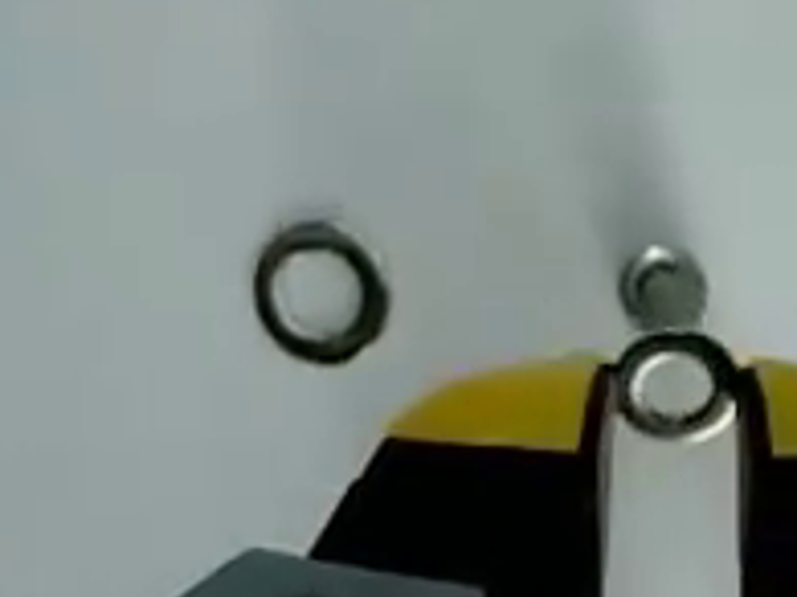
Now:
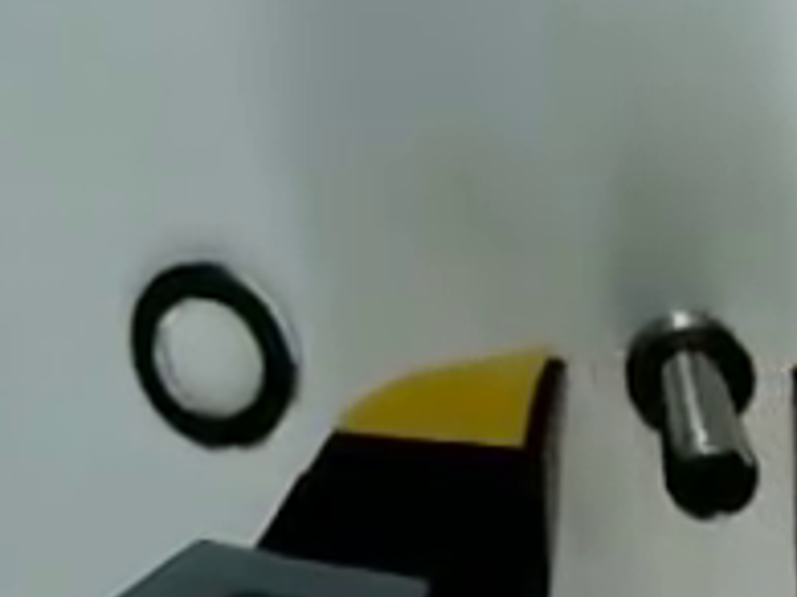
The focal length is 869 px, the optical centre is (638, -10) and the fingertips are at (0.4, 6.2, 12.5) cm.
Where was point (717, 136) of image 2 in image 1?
[696, 160]
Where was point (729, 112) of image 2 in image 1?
[704, 141]
